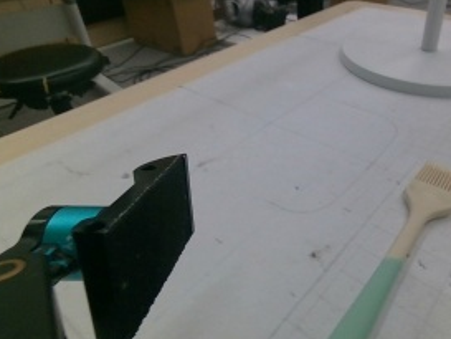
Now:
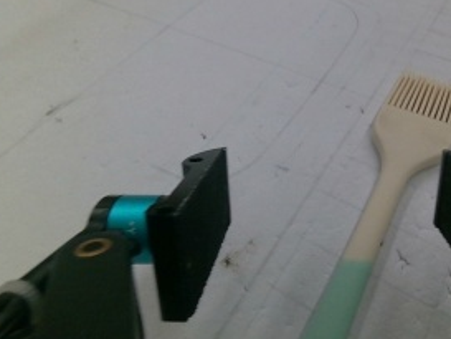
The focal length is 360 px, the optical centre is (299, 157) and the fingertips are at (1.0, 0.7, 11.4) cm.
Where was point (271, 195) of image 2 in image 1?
[340, 223]
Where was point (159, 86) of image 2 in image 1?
[267, 157]
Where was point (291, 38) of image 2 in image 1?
[352, 137]
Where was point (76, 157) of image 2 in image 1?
[218, 192]
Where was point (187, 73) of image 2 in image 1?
[285, 151]
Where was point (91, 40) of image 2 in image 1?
[222, 126]
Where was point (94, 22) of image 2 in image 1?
[223, 116]
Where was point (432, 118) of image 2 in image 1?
[443, 189]
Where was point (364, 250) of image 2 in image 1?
[398, 253]
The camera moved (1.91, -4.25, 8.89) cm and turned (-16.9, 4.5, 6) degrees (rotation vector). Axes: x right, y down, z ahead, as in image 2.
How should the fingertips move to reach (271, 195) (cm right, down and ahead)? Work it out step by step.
Same point in image 1: (340, 223)
Lens distortion: small
Without the rotation = (340, 223) rotated by (16.9, -4.5, -6) degrees = (312, 113)
Parallax in y = 113 - 195 = -82 px
Pixels from centre = 113 - 157 = -44 px
Depth = (focal length × move down - pixels from centre × move ahead) / parallax = (360 × (-4.25) - (-44) × 8.89) / (-82) = (-1530 - (-391.16)) / (-82) = -1138.84 / (-82) = 13.9 cm
Right of the camera = (x - centre x) × depth / focal length = (271 - 299) × 13.9 / 360 = -1.1 cm
Down from the camera = (y - centre y) × depth / focal length = (195 - 157) × 13.9 / 360 = 1.5 cm
Offset = (right, down, depth) - fingertips = (-1.1, 1.5, 13.9) - (1.0, 0.7, 11.4) = (-2.1, 0.8, 2.5) cm
Between the fingers? no
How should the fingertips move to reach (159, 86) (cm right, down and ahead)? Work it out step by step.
Same point in image 1: (267, 157)
Lens distortion: small
Without the rotation = (267, 157) rotated by (16.9, -4.5, -6) degrees = (230, 52)
Parallax in x = 230 - 159 = 71 px
Pixels from centre = 230 - 299 = -69 px
Depth = (focal length × move right - pixels from centre × move ahead) / parallax = (360 × 1.91 - (-69) × 8.89) / 71 = (687.6 - (-613.41)) / 71 = 1301.01 / 71 = 18.3 cm
Right of the camera = (x - centre x) × depth / focal length = (159 - 299) × 18.3 / 360 = -7.1 cm
Down from the camera = (y - centre y) × depth / focal length = (86 - 157) × 18.3 / 360 = -3.6 cm
Offset = (right, down, depth) - fingertips = (-7.1, -3.6, 18.3) - (1.0, 0.7, 11.4) = (-8.1, -4.3, 6.9) cm
Between the fingers? no
